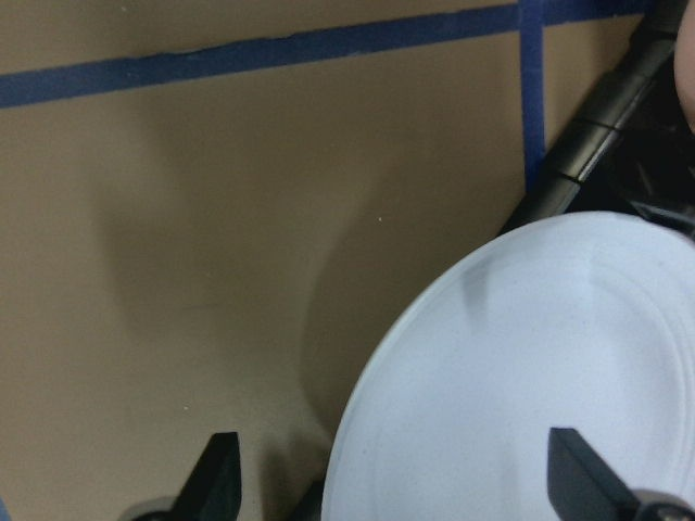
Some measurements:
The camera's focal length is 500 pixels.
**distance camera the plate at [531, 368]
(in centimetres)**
Around 20.8 cm.

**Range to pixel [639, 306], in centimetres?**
Around 20.5 cm.

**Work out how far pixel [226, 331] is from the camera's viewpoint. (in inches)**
Around 7.7 in.

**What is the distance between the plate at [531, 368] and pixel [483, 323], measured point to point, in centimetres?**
Around 3.3 cm.

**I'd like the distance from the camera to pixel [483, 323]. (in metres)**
Around 0.195 m.

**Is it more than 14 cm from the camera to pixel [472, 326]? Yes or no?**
Yes.

